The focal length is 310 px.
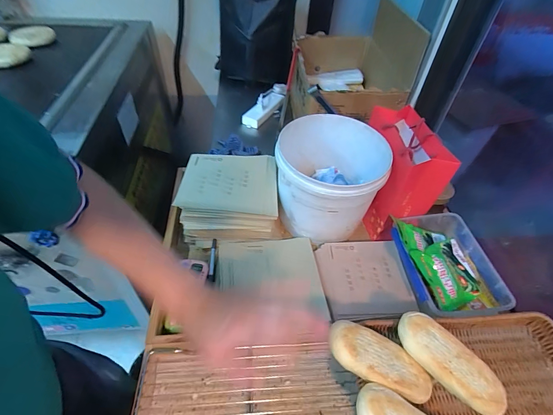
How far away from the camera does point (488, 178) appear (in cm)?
189.3

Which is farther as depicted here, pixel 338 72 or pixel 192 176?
pixel 338 72

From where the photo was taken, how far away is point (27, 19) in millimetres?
1258

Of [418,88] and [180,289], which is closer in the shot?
[180,289]

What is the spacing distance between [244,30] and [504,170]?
1730 mm

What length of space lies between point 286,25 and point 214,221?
0.76 m

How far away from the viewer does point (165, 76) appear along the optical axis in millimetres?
1574

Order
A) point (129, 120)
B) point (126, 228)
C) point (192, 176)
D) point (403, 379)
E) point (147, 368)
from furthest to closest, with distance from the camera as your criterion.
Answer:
point (129, 120)
point (192, 176)
point (147, 368)
point (403, 379)
point (126, 228)

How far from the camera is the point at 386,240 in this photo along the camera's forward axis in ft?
2.11

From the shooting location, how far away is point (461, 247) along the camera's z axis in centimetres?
62.1

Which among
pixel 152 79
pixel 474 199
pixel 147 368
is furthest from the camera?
pixel 474 199

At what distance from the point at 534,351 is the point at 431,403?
0.20 meters

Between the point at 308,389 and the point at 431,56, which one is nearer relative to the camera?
the point at 308,389

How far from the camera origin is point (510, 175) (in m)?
1.84

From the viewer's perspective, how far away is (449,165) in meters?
0.52

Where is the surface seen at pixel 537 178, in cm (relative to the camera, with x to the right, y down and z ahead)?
(152.5, -17.1, 178.5)

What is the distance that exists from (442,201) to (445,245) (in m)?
0.09

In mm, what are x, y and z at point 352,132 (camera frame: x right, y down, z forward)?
(160, -158, 646)

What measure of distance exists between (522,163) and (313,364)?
1965 mm

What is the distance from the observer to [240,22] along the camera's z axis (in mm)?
1028

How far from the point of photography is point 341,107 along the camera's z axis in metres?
0.76

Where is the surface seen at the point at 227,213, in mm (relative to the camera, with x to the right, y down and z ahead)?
(-93, 12, 583)

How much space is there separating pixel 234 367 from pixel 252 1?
1048 mm
